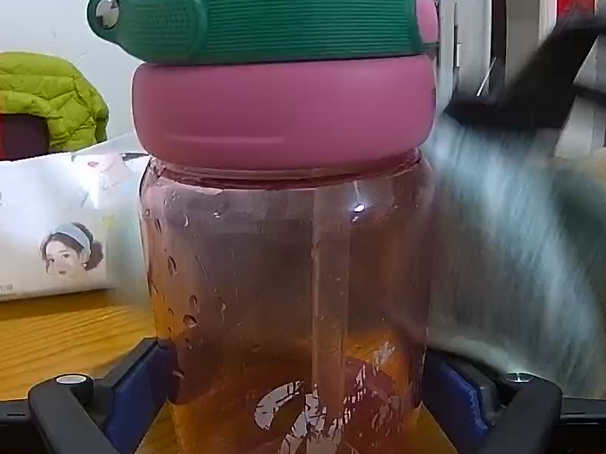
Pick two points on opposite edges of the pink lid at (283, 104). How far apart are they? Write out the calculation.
Physical size ≈ 1.9 cm
Endpoints: (282, 63), (286, 174)
Apparent size = √((286 - 282)² + (174 - 63)²) = 111 px
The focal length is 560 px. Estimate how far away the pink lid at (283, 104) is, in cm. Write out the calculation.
Depth = focal length · physical size / apparent size = 560 · 1.9 / 111 = 9.6 cm
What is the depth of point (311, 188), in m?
0.100
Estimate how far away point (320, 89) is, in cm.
9.4
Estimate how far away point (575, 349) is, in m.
0.124
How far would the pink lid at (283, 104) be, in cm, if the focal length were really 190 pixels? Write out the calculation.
Depth = focal length · physical size / apparent size = 190 · 1.9 / 111 = 3.3 cm
